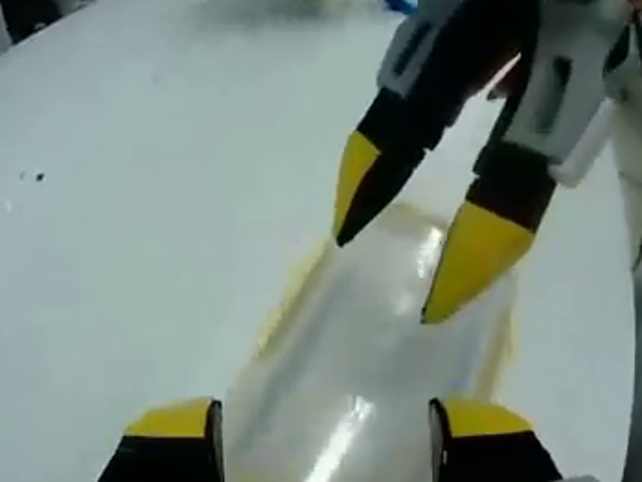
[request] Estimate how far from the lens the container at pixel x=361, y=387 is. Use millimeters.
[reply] Estimated at 233 mm.
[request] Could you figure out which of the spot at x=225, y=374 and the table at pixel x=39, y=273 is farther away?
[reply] The table at pixel x=39, y=273 is the farther one.
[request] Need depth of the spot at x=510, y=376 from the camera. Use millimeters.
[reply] I'd say 235 mm.
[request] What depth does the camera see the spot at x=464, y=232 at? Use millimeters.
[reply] It's 121 mm away.
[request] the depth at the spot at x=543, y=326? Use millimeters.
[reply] 258 mm from the camera.
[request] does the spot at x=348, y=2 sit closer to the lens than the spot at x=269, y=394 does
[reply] No
